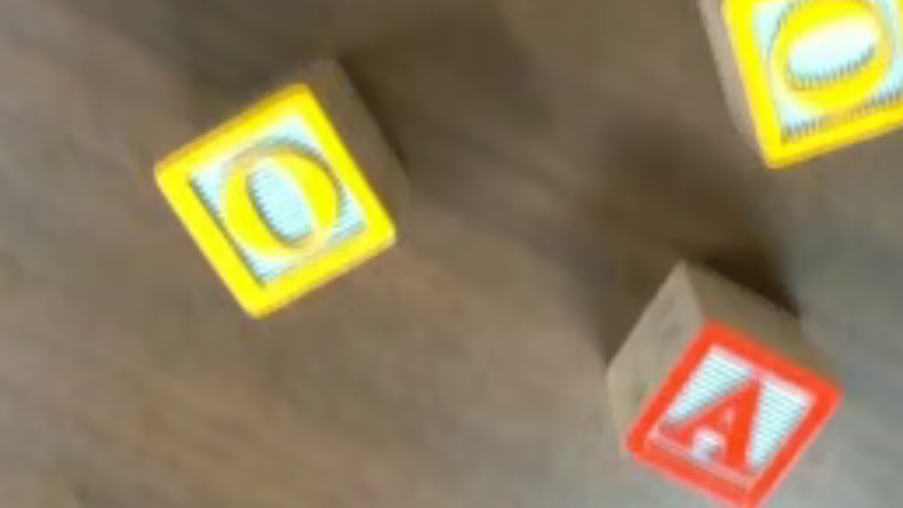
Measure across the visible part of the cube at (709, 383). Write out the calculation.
Real size ≈ 4.0 cm
Endpoints: (630, 333), (807, 446)
Size in pixels = √((807 − 630)² + (446 − 333)²) = 210 px
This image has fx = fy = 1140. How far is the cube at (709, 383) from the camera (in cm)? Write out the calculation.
Depth = focal length × real size / size in pixels = 1140 × 4.0 / 210 = 21.7 cm
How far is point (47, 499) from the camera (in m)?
0.246
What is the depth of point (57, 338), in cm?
23.1
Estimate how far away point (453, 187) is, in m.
0.220
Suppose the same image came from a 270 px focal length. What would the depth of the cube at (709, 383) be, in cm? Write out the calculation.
Depth = focal length × real size / size in pixels = 270 × 4.0 / 210 = 5.1 cm
